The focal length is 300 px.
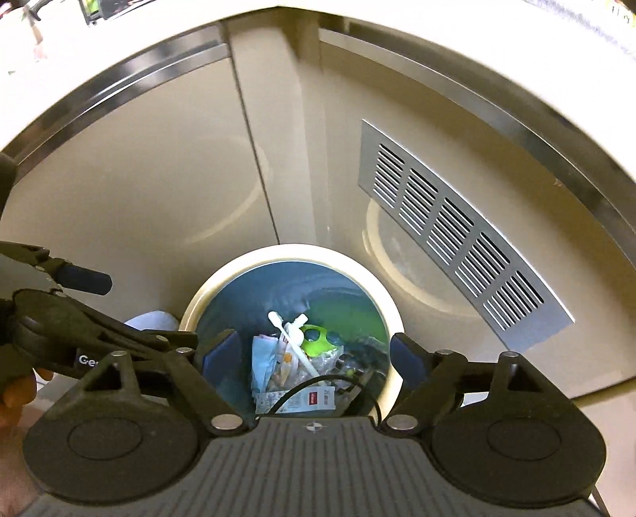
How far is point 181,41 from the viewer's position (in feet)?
0.590

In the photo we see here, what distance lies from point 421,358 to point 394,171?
0.183m

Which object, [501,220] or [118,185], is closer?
[501,220]

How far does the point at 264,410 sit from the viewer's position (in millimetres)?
452

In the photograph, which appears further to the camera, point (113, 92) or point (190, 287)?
point (190, 287)

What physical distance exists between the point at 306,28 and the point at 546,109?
226mm

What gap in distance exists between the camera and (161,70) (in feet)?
0.623

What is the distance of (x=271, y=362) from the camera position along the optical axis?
50.1cm

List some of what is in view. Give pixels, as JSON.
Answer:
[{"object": "thin black cable", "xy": [290, 393]}]

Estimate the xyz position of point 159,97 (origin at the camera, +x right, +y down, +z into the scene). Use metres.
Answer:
(-0.142, -0.151, 0.208)

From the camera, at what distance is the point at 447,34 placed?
100 millimetres

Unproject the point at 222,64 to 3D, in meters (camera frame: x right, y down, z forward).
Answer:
(-0.088, -0.187, 0.220)

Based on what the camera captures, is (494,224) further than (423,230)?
No

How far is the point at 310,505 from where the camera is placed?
3.5 cm

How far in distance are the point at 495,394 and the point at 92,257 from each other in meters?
0.382

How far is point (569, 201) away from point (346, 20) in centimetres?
19.5

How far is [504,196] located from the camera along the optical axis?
153 millimetres

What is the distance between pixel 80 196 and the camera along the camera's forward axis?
0.723 ft
